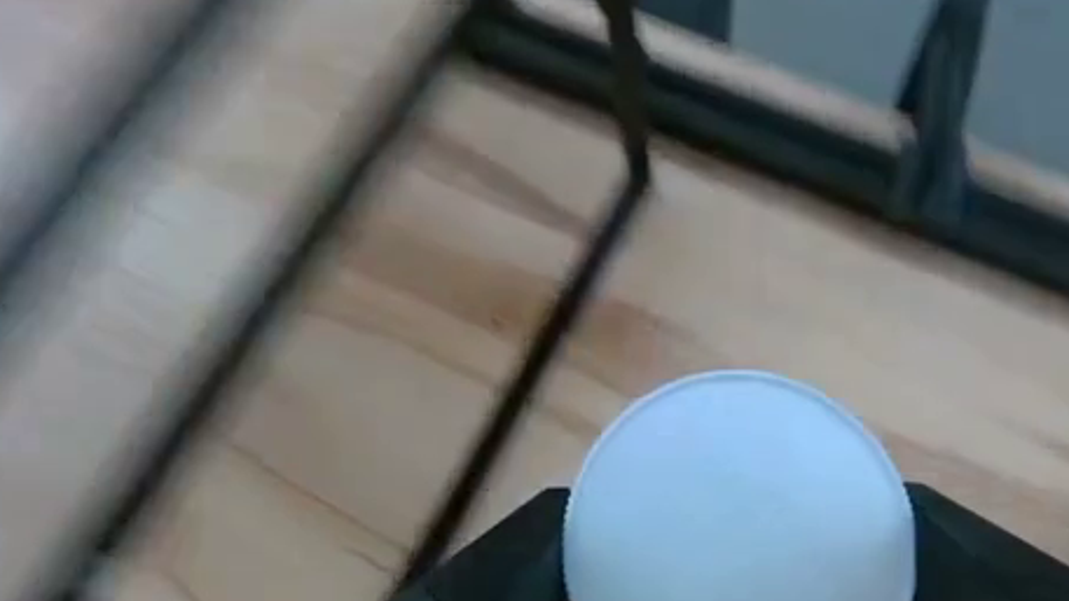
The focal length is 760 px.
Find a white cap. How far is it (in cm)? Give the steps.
Position in the image: (740, 517)
Edge pixels: (564, 551), (913, 551)
Span in pixels = 913 - 564 = 349 px
Physical span ~ 4.2 cm
Distance from the camera = focal length * physical span / span in pixels = 760 * 4.2 / 349 = 9.1 cm
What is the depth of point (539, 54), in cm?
30.3
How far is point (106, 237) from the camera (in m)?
0.297
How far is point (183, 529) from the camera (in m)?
0.264
